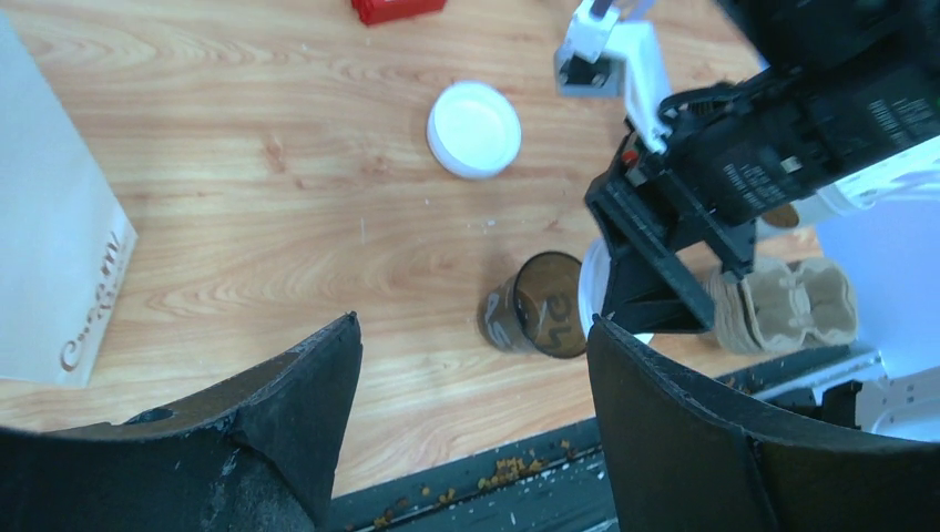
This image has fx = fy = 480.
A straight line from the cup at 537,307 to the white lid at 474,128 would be 186 mm long.
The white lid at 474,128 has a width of 91 mm.
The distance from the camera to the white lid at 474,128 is 467 mm.
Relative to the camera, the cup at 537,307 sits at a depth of 474 mm.
